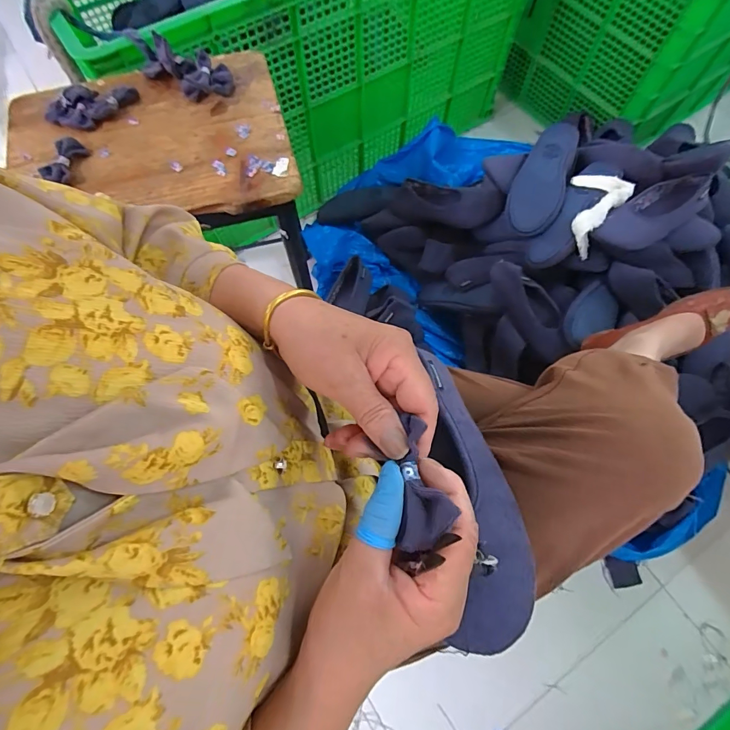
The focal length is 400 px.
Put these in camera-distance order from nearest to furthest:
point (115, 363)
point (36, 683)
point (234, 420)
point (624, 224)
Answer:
point (36, 683) → point (115, 363) → point (234, 420) → point (624, 224)

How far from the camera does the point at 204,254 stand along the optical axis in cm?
30.5

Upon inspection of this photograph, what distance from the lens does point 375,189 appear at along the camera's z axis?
1.108 m

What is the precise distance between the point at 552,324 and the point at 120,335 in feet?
2.580

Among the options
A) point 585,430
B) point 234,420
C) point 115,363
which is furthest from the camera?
point 585,430

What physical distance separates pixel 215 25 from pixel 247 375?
0.725 m

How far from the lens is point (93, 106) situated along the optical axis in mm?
568

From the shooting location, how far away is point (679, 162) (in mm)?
742

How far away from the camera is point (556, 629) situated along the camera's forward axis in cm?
80.0

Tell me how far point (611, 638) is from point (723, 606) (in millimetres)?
239

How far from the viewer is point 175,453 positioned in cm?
18.9

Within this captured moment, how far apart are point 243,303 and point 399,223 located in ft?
2.633

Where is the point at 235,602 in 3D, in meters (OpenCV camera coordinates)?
(-0.064, 0.117, 0.197)

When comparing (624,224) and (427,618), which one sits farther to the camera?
(624,224)

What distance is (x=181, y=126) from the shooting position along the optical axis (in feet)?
1.876

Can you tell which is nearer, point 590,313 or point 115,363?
point 115,363

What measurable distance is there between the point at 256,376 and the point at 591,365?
36.7cm

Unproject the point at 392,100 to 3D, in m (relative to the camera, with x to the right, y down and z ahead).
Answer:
(0.068, -0.661, 1.003)

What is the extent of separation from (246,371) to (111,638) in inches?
5.39

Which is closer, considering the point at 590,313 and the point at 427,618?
the point at 427,618

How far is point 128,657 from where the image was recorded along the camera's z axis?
16.6 centimetres

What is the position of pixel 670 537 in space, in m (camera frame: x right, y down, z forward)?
(0.575, 0.325, 0.755)

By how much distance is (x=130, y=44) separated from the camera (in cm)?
61.1
